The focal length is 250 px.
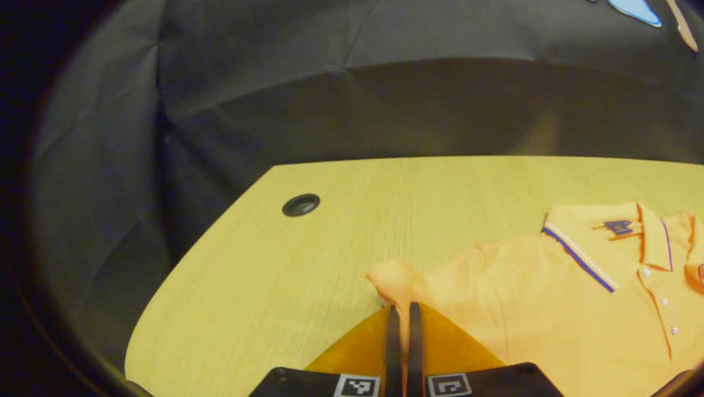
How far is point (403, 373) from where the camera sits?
7.2 cm

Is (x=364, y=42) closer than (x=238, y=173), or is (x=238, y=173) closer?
(x=364, y=42)

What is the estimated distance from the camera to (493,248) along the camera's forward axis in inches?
8.07

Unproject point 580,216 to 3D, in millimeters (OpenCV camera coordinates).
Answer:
(258, 25, 197)

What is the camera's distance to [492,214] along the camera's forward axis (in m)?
0.255

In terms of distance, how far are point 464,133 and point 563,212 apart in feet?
0.780

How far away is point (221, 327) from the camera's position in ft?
0.638

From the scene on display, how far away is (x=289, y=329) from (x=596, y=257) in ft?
0.981

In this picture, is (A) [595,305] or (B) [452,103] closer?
(A) [595,305]

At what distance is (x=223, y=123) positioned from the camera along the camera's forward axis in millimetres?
547

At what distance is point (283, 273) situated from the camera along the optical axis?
250 mm

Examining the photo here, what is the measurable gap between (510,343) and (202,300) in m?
0.303

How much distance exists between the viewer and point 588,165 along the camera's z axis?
289 mm

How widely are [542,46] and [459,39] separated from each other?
0.149m

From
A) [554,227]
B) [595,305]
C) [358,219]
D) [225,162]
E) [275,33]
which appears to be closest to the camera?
[595,305]

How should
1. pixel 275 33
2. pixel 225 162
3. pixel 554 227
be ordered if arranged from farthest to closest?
pixel 225 162, pixel 275 33, pixel 554 227

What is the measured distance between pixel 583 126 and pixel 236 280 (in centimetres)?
59.6

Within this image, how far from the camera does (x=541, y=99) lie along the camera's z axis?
0.300 metres

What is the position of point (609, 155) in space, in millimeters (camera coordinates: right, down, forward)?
(494, -100, 285)

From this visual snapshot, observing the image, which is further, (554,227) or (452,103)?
(452,103)

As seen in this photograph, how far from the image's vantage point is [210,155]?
24.08 inches

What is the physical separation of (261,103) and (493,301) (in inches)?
21.99

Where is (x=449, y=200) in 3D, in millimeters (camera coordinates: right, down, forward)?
(124, 3, 300)
